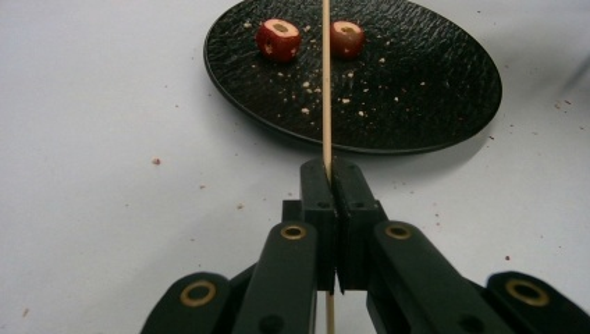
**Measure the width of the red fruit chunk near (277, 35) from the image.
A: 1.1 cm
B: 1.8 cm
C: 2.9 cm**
C

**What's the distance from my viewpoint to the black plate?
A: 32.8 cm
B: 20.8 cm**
B

